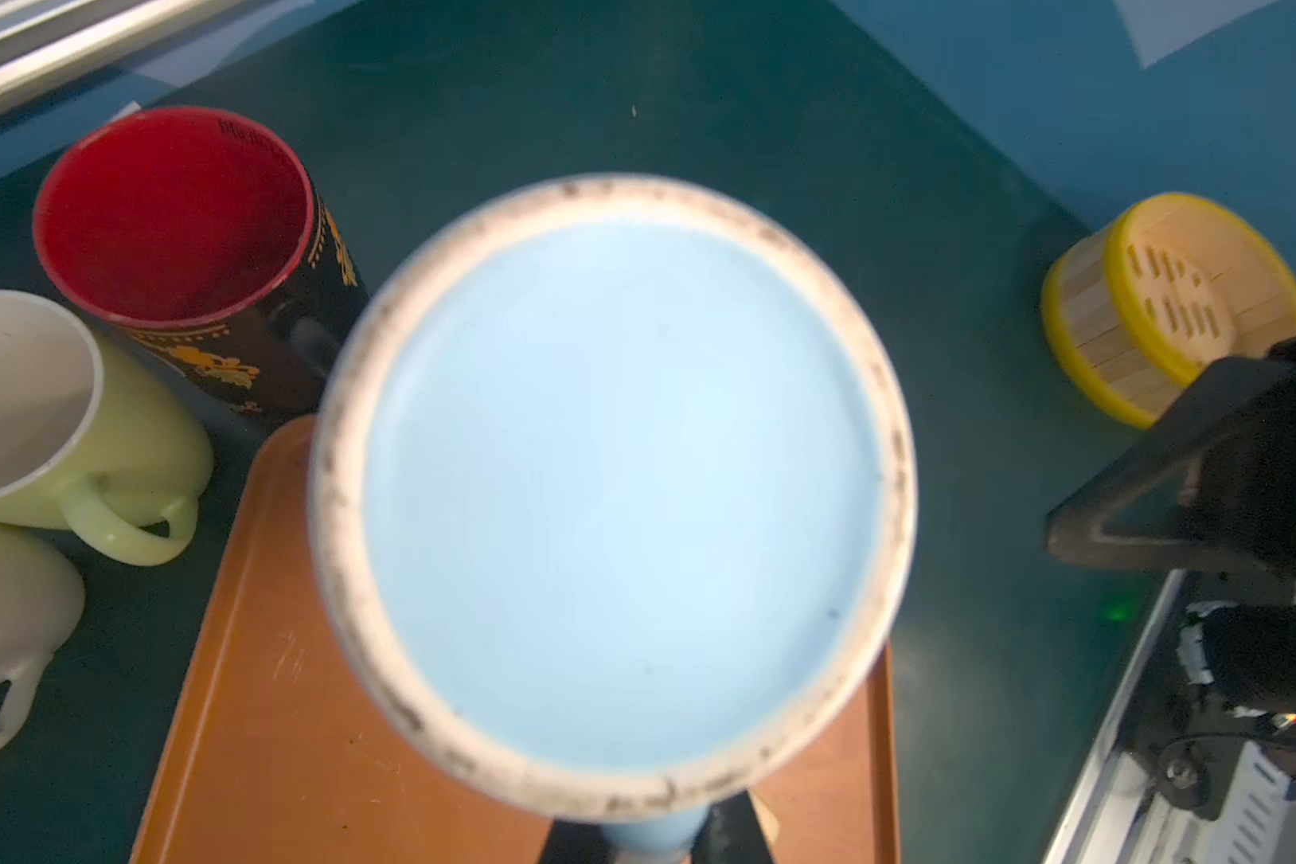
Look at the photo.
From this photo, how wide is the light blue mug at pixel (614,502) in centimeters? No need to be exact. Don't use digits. six centimetres
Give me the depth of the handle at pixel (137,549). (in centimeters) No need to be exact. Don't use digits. twenty-one centimetres
